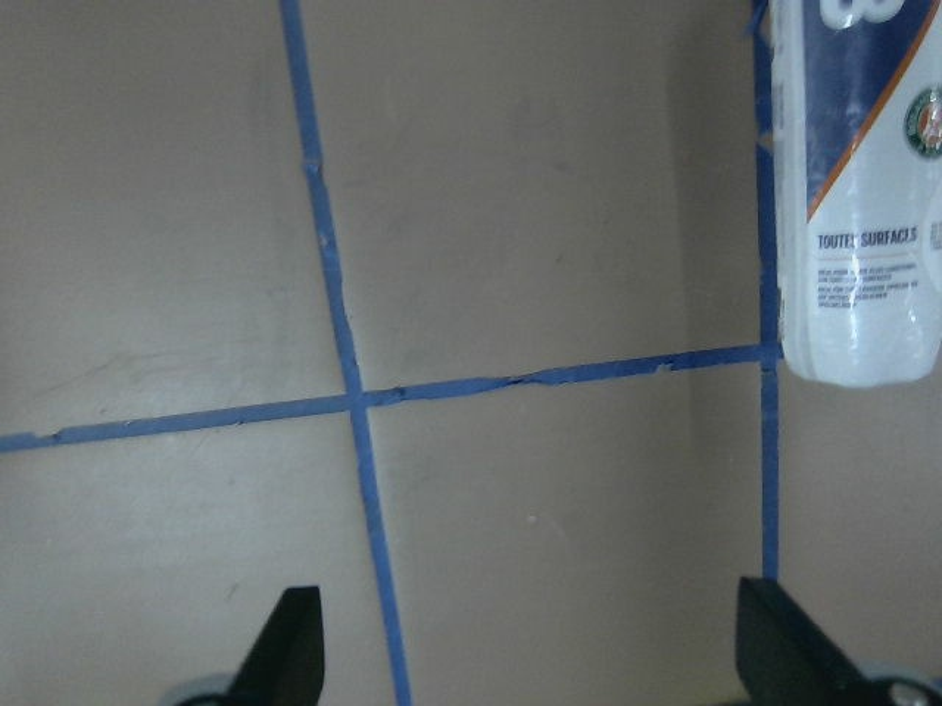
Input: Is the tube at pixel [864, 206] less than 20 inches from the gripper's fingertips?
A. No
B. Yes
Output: B
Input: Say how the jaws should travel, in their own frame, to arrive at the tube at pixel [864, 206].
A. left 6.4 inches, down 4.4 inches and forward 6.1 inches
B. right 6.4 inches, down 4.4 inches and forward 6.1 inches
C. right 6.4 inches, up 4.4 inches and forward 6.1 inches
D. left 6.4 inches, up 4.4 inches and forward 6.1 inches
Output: C
